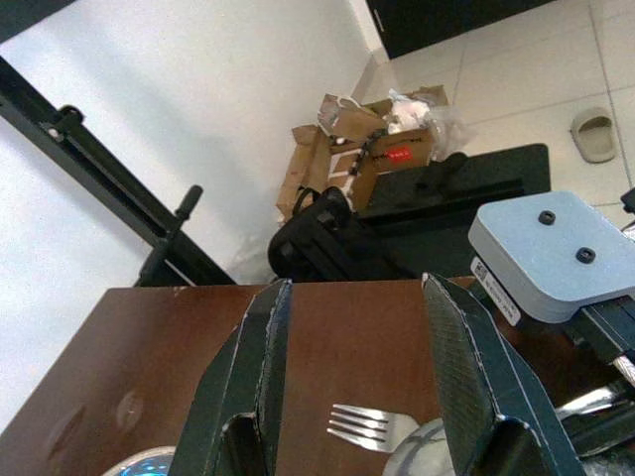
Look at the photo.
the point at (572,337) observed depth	7.9in
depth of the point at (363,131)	50.7in
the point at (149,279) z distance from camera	29.0in
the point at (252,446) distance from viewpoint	2.7in
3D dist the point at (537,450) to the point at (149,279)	30.1in
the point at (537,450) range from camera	2.4in
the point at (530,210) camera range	7.8in
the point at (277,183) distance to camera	50.7in
